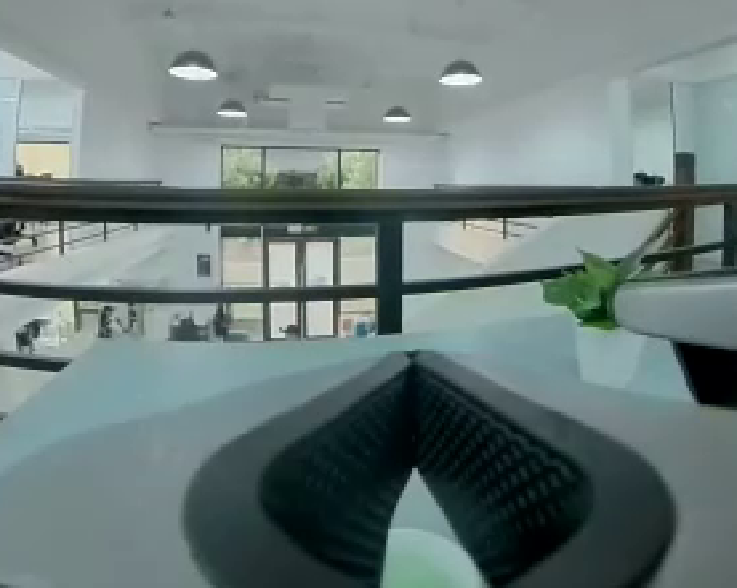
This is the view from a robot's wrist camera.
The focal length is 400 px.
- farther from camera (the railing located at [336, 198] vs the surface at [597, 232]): The surface at [597, 232].
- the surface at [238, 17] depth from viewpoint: 4.2 meters.
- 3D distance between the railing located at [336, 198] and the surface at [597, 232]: 2.7 meters.
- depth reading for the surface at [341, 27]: 4.5 meters.
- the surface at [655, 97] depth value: 4.1 meters.
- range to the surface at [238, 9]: 4.2 meters.
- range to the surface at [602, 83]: 3.7 meters.
